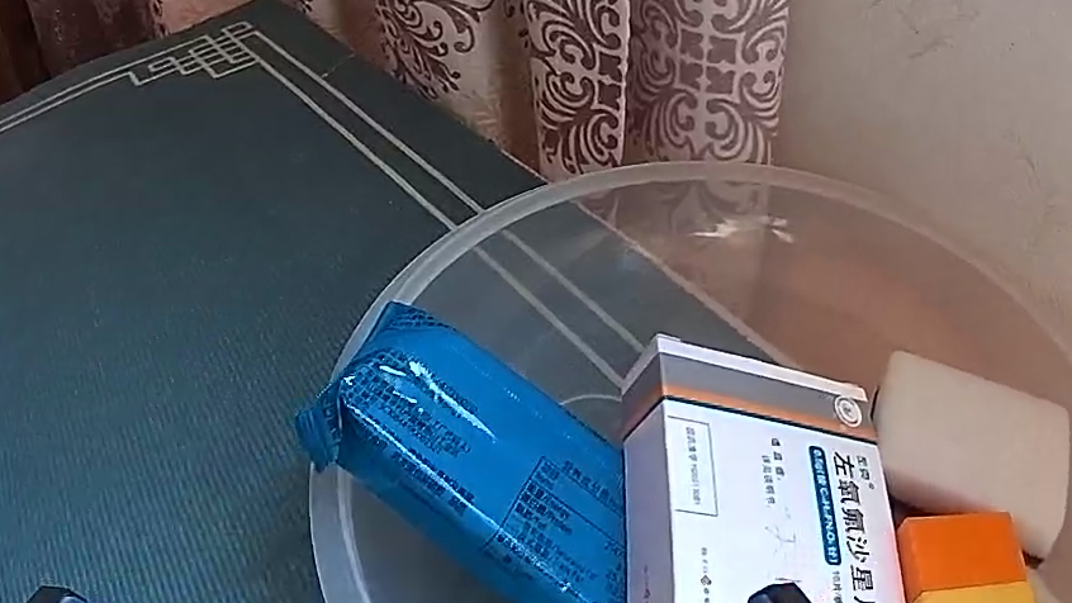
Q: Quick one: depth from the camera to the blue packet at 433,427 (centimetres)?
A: 16.2 cm
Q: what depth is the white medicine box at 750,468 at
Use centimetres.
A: 15.7 cm
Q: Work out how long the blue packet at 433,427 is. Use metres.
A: 0.074 m
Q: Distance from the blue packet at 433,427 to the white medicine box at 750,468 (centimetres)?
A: 6.9 cm
